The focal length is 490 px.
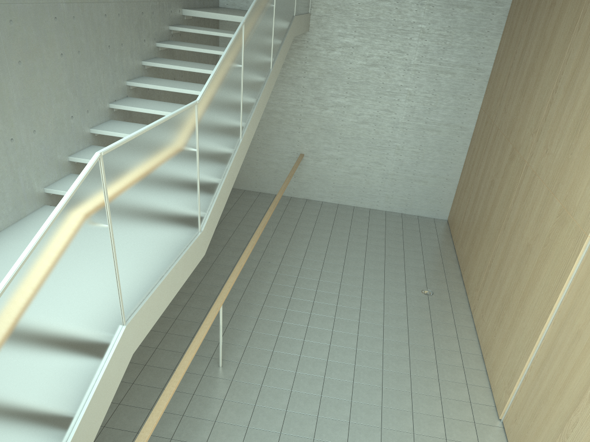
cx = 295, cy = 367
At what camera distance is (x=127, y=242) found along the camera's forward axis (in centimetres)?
288

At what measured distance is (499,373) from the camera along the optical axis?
5386 mm

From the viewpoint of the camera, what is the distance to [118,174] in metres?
2.63

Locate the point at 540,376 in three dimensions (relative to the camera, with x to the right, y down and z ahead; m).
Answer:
(2.21, 0.08, 4.41)

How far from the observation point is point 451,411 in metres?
5.20

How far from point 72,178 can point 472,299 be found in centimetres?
526

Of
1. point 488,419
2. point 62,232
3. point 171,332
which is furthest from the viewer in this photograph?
point 171,332

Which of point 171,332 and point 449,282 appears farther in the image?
point 449,282

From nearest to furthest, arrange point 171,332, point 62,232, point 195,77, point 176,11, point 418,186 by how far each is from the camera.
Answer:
1. point 62,232
2. point 171,332
3. point 176,11
4. point 195,77
5. point 418,186

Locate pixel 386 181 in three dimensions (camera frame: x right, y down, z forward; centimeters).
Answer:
(178, -362, 954)

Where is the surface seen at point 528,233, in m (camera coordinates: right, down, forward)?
(2.50, -1.44, 5.24)

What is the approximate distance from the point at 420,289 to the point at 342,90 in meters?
4.15

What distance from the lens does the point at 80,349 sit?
8.35ft

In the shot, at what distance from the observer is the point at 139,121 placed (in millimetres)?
6104

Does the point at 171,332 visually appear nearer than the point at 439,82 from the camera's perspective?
Yes

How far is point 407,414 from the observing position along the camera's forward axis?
5.09 metres

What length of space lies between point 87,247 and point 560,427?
3627 mm

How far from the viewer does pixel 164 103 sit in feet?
18.5

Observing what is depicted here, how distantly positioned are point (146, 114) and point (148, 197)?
4011 mm

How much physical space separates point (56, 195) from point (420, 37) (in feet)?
22.1

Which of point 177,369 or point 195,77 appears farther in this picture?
point 195,77

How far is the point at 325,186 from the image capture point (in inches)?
385

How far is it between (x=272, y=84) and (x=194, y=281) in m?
2.69
